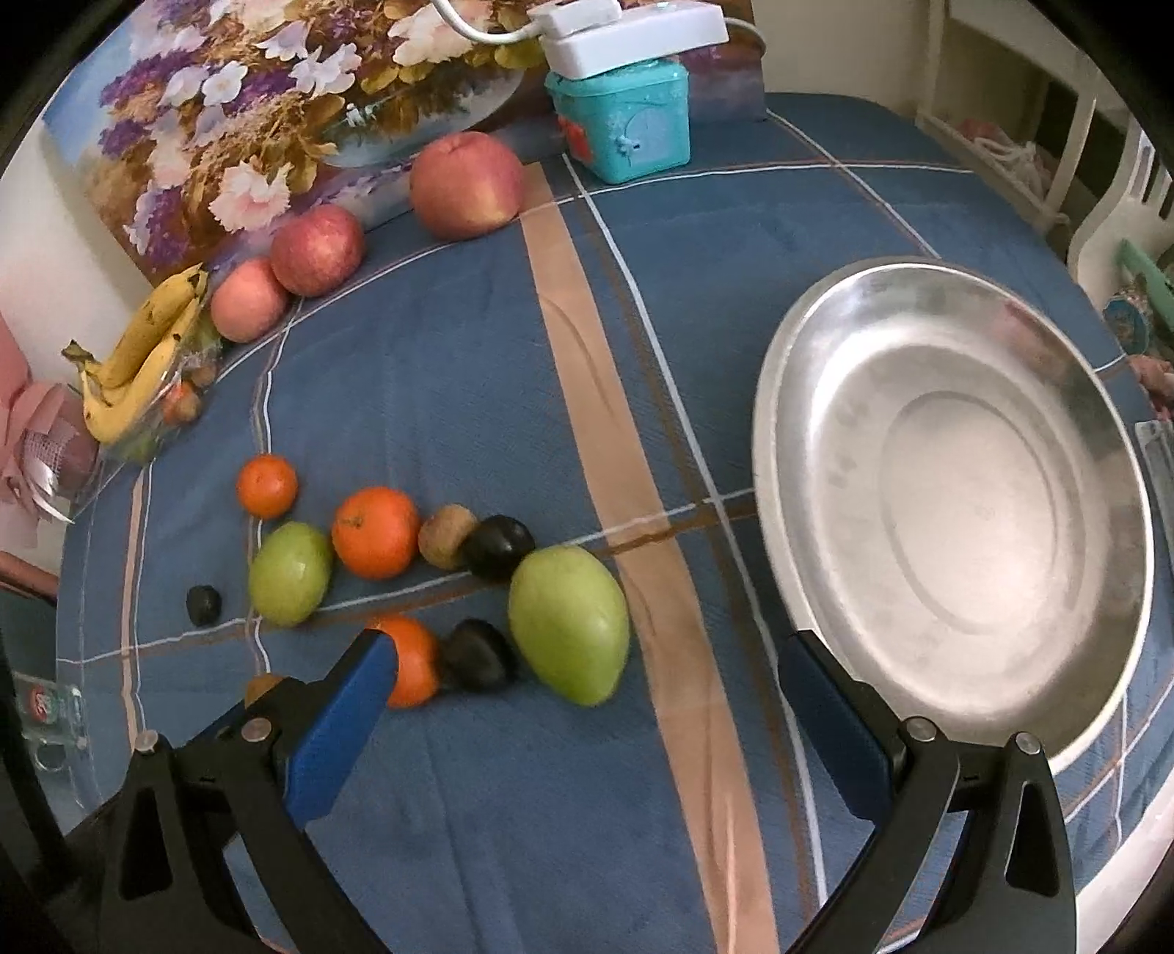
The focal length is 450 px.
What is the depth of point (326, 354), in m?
0.25
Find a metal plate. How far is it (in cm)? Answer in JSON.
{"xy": [955, 511], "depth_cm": 14.6}
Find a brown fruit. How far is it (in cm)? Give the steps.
Pixel: (442, 534)
Opposite edges: (434, 566), (456, 504)
Size in pixels = √((456 − 434)² + (566 − 504)²) = 66 px
Physical size ≈ 2.6 cm
Depth = focal length × physical size ÷ size in pixels = 450 × 2.6 ÷ 66 = 17.7 cm
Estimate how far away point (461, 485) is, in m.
0.19
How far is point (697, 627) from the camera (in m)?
0.16
